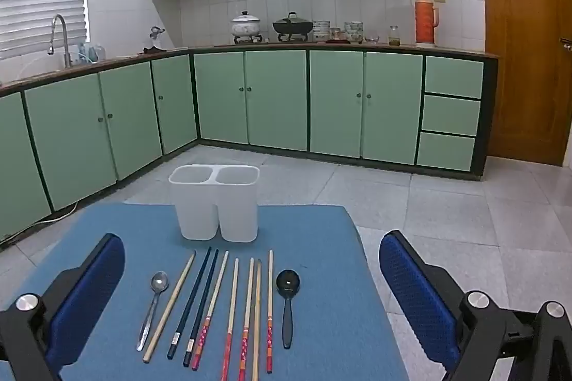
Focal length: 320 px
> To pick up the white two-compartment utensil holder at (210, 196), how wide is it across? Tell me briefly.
I'd put it at 14.5 cm.
